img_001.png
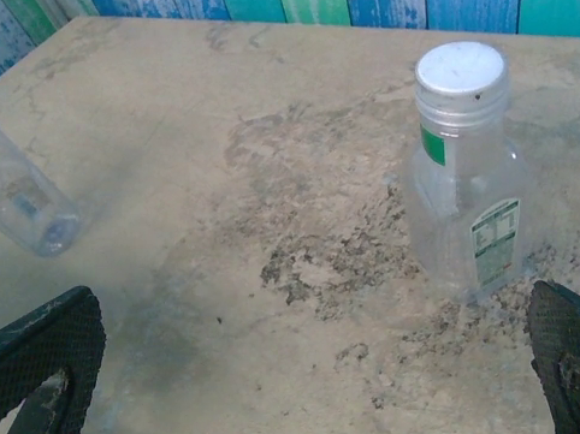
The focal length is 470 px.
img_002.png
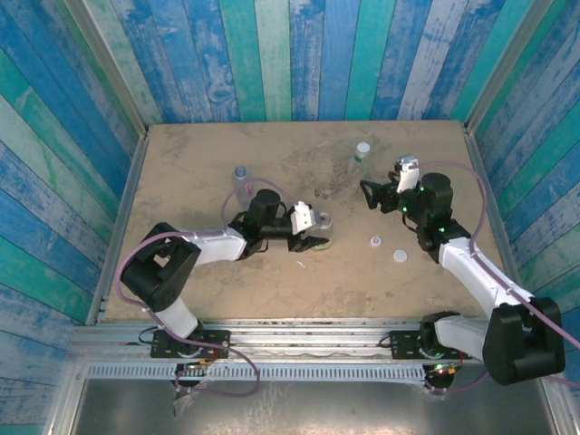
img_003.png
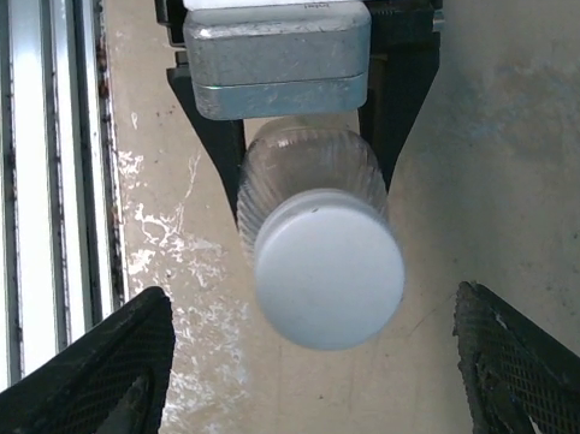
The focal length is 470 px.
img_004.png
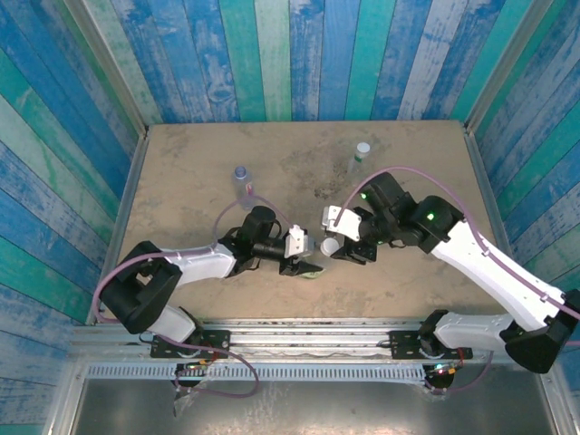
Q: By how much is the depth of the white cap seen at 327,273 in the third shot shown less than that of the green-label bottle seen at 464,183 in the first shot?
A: 4.5 inches.
